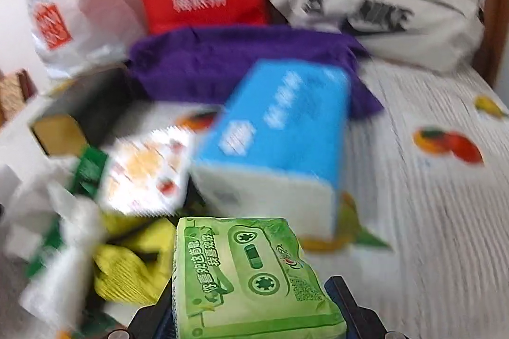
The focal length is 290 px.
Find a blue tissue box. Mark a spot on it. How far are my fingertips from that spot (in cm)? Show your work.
Where the fingertips would meet: pixel (259, 287), depth: about 12.9 cm
Blue tissue box: pixel (274, 132), depth: about 17.6 cm
Forward = object depth - fingertip depth = 17.6 - 12.9 = 4.7 cm
Right of the fingertips: about 1.0 cm
Down from the fingertips: about -8.3 cm
Distance = sqrt(forward^2 + right^2 + down^2) = sqrt(4.7^2 + 1.0^2 + (-8.3)^2) = 9.6 cm
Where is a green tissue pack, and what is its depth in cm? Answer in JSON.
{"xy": [251, 287], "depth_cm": 9.2}
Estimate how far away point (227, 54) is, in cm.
41.5
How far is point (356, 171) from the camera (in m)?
0.23
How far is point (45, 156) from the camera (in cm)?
29.7
